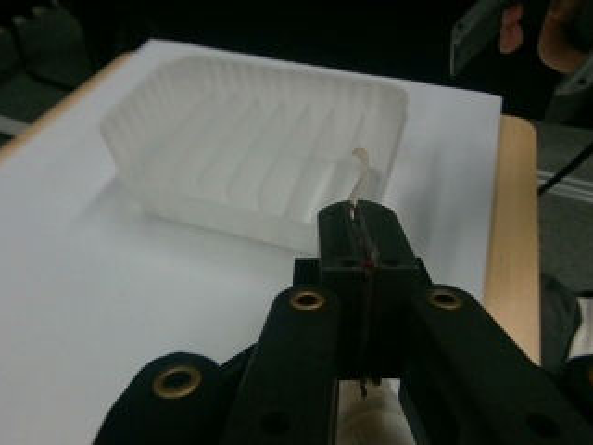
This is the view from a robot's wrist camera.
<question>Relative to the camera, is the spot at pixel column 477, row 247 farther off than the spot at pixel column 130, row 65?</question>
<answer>no</answer>
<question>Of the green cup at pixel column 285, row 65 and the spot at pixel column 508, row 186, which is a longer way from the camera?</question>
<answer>I can't spot any green cup.</answer>
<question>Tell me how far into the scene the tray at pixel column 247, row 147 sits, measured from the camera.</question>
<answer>342 millimeters</answer>
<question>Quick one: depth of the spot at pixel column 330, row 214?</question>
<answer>108 millimeters</answer>
